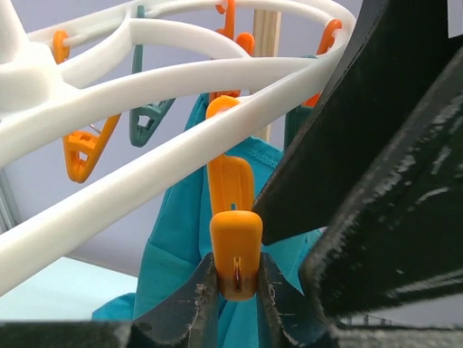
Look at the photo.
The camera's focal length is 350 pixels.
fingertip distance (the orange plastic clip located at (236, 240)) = 31 millimeters
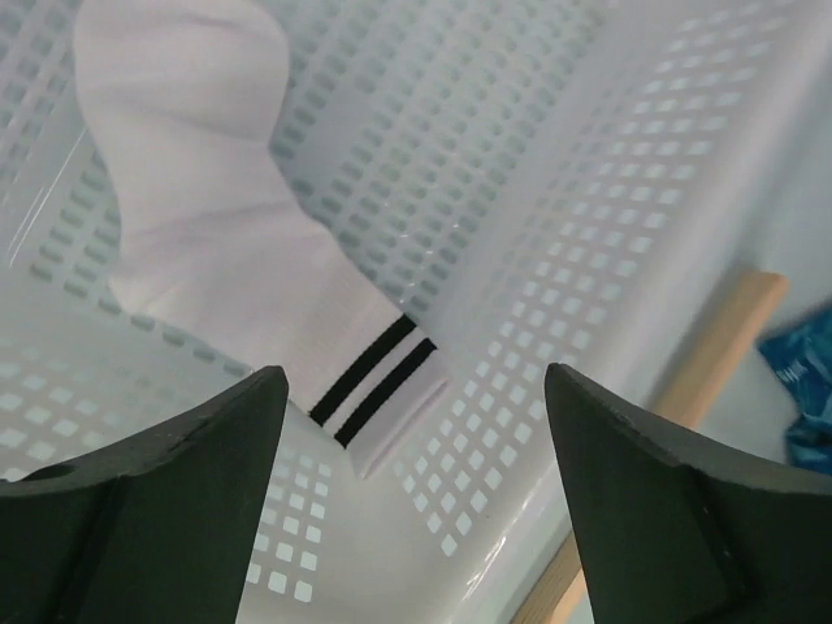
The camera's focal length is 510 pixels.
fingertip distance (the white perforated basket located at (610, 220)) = 110 millimeters
